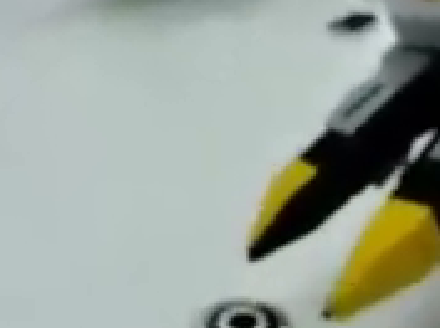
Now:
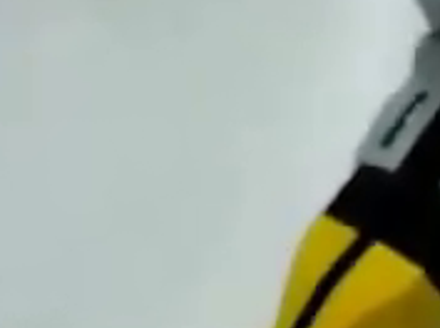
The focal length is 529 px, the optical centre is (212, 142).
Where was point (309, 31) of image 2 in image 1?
[309, 96]
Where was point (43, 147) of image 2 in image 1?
[105, 172]
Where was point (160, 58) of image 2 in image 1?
[191, 111]
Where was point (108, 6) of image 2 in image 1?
[144, 62]
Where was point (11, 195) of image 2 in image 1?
[84, 203]
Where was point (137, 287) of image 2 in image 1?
[183, 266]
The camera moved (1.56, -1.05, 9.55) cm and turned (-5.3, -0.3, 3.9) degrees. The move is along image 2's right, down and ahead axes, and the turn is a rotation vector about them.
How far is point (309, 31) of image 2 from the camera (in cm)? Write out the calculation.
Same point in image 1: (309, 96)
Lens distortion: small
Without the rotation = (309, 96) rotated by (5.3, 0.3, -3.9) degrees = (308, 39)
Parallax in y = 39 - 31 = 8 px, too small to triangulate
Depth ≈ 37.0 cm
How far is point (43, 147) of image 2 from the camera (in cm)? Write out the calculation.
Same point in image 1: (105, 172)
Lens distortion: too large to triangulate
Depth ≈ 26.0 cm
